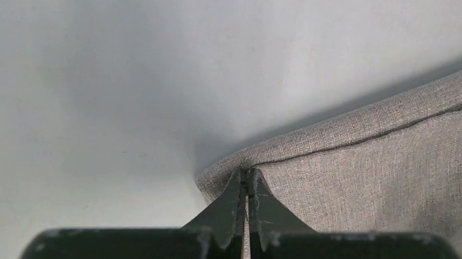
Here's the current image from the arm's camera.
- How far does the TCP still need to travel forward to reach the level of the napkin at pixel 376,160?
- 11 millimetres
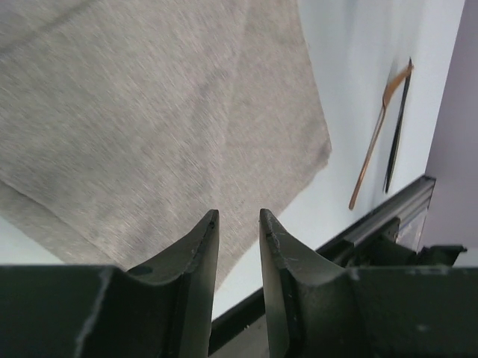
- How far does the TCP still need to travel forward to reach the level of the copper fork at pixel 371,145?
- 216 millimetres
